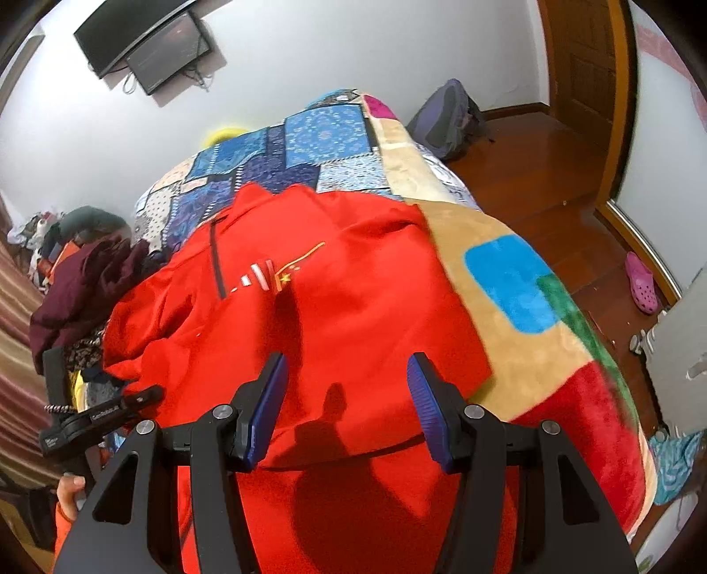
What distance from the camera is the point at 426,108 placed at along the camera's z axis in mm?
1066

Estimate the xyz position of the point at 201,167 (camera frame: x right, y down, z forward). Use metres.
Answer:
(-0.395, -0.346, 0.615)

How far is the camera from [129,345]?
0.302 m

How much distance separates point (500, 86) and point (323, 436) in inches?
77.08

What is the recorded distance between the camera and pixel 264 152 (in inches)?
21.96

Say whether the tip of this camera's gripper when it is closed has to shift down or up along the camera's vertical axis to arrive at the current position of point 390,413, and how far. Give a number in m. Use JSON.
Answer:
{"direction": "down", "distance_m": 0.025}

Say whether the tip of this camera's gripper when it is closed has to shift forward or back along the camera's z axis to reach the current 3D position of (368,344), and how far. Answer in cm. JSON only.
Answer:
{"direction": "forward", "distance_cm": 3.2}

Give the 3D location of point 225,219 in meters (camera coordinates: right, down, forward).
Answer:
(-0.165, -0.102, 0.339)

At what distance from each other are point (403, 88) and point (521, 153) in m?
0.714

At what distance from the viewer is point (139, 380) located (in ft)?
0.905

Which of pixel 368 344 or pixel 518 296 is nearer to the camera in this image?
pixel 368 344

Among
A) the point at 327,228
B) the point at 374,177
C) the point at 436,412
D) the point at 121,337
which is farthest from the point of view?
the point at 374,177

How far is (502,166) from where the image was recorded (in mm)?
1045

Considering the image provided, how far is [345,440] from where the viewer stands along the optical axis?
0.126 meters

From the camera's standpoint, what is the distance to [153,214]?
559 mm

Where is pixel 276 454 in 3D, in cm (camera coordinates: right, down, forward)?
(-3.7, 8.8, 12.6)

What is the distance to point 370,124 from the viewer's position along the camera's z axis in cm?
55.4

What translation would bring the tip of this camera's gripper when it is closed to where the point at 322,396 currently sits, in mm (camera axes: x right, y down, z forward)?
(-14, 24, 21)

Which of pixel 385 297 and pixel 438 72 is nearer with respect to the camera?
pixel 385 297

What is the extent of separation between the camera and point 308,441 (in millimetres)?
129

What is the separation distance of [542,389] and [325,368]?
0.143 metres

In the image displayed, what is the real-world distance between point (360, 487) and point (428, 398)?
7.2cm

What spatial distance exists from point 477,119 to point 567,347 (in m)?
1.436

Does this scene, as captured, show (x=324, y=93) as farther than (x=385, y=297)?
Yes

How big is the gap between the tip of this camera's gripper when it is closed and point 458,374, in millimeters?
63

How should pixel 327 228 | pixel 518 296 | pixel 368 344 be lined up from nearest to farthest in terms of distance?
pixel 368 344 → pixel 518 296 → pixel 327 228

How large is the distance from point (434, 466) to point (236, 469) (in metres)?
0.101
